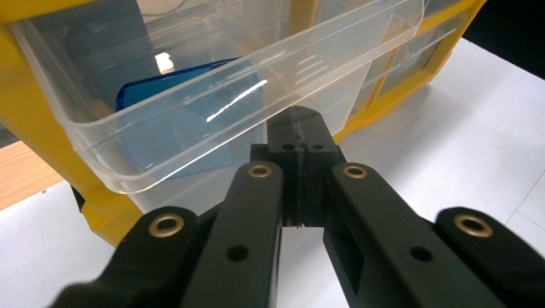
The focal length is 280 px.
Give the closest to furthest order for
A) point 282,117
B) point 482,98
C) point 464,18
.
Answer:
point 282,117 < point 464,18 < point 482,98

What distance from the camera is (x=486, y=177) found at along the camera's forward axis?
0.297m

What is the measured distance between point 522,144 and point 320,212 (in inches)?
14.41

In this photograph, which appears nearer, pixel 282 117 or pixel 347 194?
pixel 347 194

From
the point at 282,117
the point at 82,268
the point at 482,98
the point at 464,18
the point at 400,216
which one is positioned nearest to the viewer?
the point at 400,216

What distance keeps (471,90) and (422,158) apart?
15.9 cm

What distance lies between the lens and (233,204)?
2.74 inches

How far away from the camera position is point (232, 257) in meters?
0.057

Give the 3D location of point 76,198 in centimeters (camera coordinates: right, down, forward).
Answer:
(-10.0, 2.3, 14.2)

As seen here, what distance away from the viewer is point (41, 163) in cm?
28.8

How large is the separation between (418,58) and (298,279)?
0.913ft

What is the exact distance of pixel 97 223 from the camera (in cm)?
13.5

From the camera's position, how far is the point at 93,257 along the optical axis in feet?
0.752

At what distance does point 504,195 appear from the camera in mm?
285

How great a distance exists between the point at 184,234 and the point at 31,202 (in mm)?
280

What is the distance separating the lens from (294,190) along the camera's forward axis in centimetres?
9.6

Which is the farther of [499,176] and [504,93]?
[504,93]

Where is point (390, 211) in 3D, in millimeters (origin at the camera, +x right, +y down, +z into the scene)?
(28, 14, 66)

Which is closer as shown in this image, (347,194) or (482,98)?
(347,194)

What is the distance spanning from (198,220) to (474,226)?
2.54 inches

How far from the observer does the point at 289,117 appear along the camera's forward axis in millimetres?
128

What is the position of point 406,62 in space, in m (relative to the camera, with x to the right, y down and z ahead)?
(0.152, -0.102, 0.309)

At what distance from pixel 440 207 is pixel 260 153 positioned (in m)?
0.249
